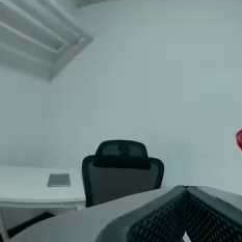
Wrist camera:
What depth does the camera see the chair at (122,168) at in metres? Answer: 1.03
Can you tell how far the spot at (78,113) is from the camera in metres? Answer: 1.60
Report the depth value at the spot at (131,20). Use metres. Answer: 1.41
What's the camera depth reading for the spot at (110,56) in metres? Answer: 1.48
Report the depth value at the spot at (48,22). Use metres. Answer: 1.36
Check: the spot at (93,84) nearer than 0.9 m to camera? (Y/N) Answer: N
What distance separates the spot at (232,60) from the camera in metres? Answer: 0.96
